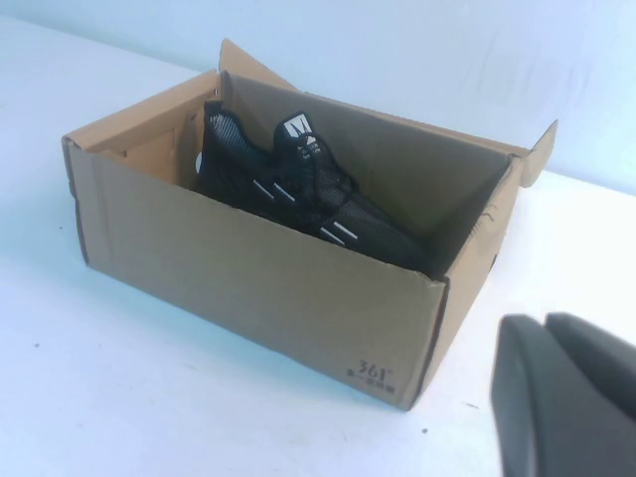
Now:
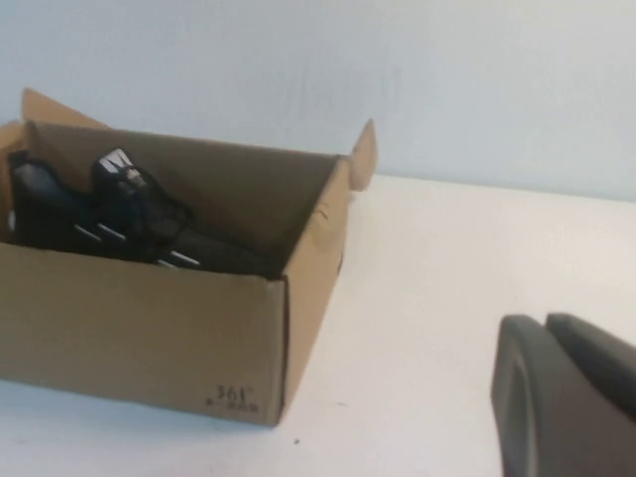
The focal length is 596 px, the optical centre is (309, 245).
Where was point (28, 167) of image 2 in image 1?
[220, 118]
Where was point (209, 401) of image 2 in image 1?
[350, 372]
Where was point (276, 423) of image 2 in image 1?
[408, 409]
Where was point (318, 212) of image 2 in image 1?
[486, 214]
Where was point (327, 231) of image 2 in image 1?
[493, 234]
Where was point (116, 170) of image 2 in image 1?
[297, 135]
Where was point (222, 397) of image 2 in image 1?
[363, 372]
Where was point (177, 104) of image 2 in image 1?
[355, 67]
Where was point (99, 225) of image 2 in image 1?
[275, 184]
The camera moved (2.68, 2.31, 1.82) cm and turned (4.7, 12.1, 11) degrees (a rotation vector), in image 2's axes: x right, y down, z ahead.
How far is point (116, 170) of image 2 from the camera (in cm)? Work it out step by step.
Same point in image 1: (297, 135)
Lens distortion: small
With the camera's turn undone = (297, 135) rotated by (-4.7, -12.1, -11) degrees = (153, 199)
Shift in x = 153 - 116 = 37 px
Pixels from centre = 153 - 309 = -156 px
Depth = (focal length * move right - pixels from centre * move ahead) / shift = (596 * 2.68 - (-156) * 1.82) / 37 = (1597.28 - (-283.92)) / 37 = 1881.2 / 37 = 50.8 cm
